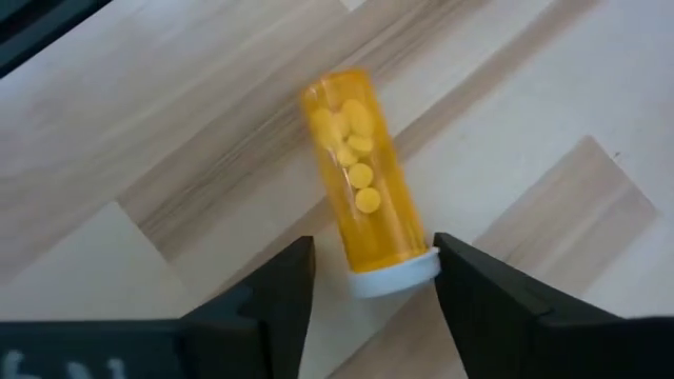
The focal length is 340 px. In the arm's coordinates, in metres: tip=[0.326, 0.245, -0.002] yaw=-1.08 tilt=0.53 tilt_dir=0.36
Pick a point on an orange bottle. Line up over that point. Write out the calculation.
Orange bottle: pixel (367, 198)
Where the gripper would land: (374, 248)
Error right in the image ~ -0.005 m
Error up in the image ~ 0.013 m
Image right, in the arm's axes = (cos(yaw), sin(yaw)) = (cos(-1.08), sin(-1.08)) = (0.471, -0.882)
Image up, in the arm's axes = (-sin(yaw), cos(yaw)) = (0.882, 0.471)
Move = error right * image right + error up * image up = -0.005 * (0.471, -0.882) + 0.013 * (0.882, 0.471) = (0.009, 0.011) m
New position = tip + move = (0.326, 0.245) + (0.009, 0.011) = (0.335, 0.256) m
Distance to move = sqrt(0.009**2 + 0.011**2) = 0.014 m
Lined up before the move (within 0.02 m)? 0.014 < 0.02, so yes
